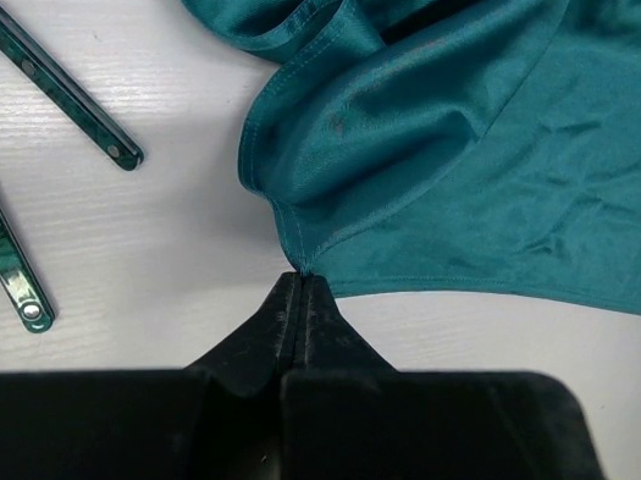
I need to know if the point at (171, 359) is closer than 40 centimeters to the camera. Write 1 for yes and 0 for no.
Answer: 1
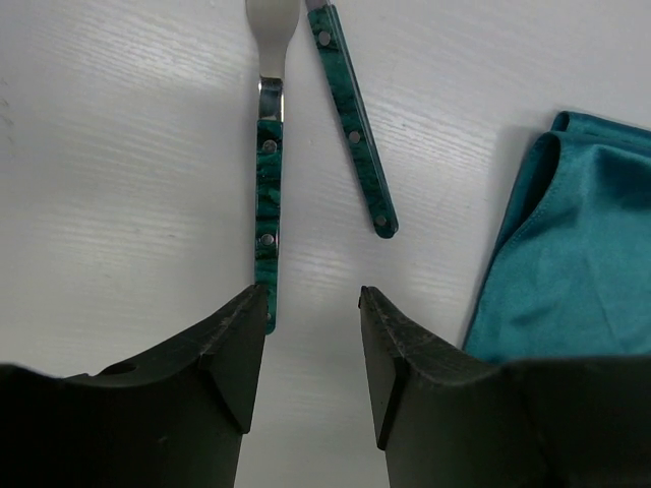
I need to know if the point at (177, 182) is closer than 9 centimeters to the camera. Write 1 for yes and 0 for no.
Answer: 0
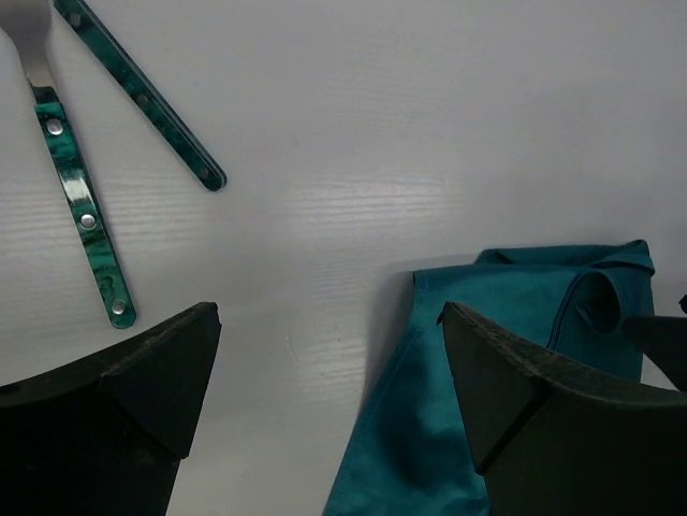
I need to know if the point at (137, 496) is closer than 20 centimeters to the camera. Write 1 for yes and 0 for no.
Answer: 1
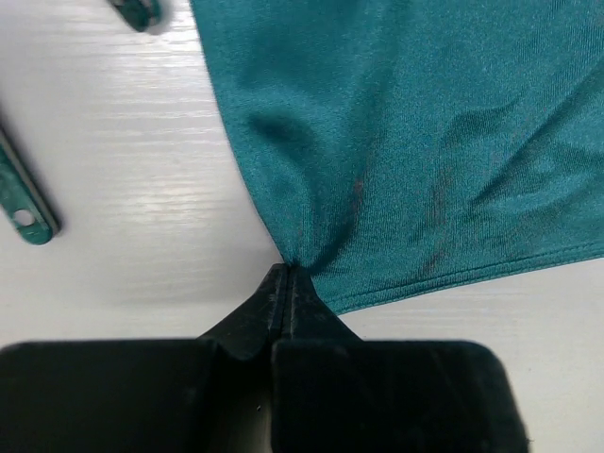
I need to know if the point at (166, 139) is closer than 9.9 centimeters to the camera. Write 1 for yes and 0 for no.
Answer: 0
